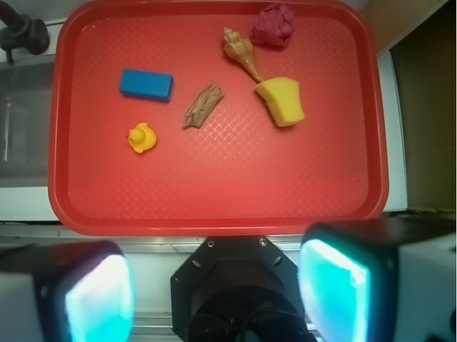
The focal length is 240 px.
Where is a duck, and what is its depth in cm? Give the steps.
Location: (141, 138)
Opposite edges: (131, 145), (153, 130)
Apparent size = √((153 - 131)² + (145 - 130)²) = 27 px
Real size ≈ 3.0 cm
Distance = focal length × real size / apparent size = 240 × 3.0 / 27 = 26.7 cm
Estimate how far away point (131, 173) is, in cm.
28.1
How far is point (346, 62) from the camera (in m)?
0.30
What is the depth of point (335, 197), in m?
0.29
